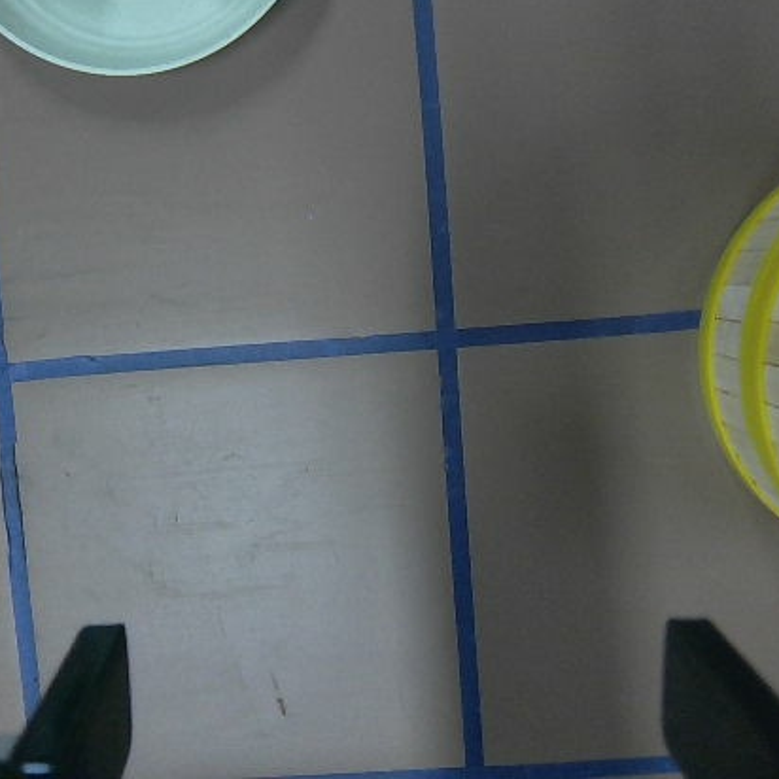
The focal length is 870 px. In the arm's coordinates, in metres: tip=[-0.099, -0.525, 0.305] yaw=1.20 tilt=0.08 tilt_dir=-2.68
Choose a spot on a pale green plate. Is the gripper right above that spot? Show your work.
Pale green plate: pixel (125, 4)
Spot straight below the gripper: (380, 405)
Error right in the image ~ -0.131 m
Error up in the image ~ 0.211 m
Image right, in the arm's axes = (cos(yaw), sin(yaw)) = (cos(1.20), sin(1.20)) = (0.362, 0.932)
Image up, in the arm's axes = (-sin(yaw), cos(yaw)) = (-0.932, 0.362)
Move = error right * image right + error up * image up = -0.131 * (0.362, 0.932) + 0.211 * (-0.932, 0.362) = (-0.244, -0.046) m
Goal = tip + move = (-0.099, -0.525) + (-0.244, -0.046) = (-0.343, -0.571) m
Length of the move = sqrt((-0.244)**2 + (-0.046)**2) = 0.248 m
Lined up (within 0.02 m)? 0.248 >= 0.02, so no
